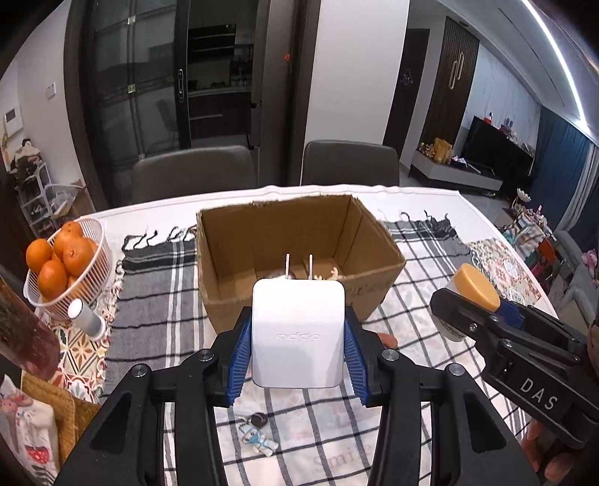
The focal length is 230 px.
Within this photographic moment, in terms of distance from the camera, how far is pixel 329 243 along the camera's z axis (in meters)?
0.41

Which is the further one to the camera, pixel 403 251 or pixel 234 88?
pixel 234 88

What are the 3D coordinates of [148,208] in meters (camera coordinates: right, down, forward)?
(-0.406, -0.124, 0.526)

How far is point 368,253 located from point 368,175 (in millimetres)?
498

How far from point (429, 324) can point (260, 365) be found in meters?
0.37

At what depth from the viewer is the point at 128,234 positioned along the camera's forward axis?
452 millimetres

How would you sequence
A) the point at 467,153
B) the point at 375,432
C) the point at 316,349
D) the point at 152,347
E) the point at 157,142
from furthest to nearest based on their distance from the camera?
the point at 467,153
the point at 157,142
the point at 152,347
the point at 375,432
the point at 316,349

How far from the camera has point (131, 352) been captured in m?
0.27

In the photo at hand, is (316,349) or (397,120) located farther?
(397,120)

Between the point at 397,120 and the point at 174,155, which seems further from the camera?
the point at 397,120

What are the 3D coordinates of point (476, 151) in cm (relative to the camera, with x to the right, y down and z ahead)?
(252.2, -144.8, 224.8)

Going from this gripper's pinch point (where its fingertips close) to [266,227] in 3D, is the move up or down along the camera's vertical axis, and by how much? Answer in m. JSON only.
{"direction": "up", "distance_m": 0.074}

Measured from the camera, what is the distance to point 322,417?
24.9 cm

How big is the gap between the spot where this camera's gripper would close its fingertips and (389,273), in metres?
0.16

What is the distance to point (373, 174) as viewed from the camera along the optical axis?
2.399 ft

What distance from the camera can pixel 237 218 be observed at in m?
0.31

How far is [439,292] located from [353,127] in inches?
59.67

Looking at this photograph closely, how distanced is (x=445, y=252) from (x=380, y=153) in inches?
16.53

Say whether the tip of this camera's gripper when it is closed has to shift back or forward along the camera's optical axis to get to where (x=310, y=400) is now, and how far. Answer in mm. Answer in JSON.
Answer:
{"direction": "forward", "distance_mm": 136}

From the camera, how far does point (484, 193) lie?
2.69 m

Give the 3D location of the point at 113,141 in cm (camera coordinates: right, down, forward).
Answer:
(-123.1, -75.6, 103.6)

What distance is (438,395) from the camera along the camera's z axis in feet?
0.20

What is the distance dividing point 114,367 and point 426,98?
10.600 ft

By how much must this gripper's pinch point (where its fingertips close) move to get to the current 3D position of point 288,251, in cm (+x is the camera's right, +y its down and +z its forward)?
(-1.4, -4.0, 25.9)

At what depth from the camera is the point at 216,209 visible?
0.941 ft

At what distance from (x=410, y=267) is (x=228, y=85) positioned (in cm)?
345.6

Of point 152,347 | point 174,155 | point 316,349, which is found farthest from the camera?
point 174,155
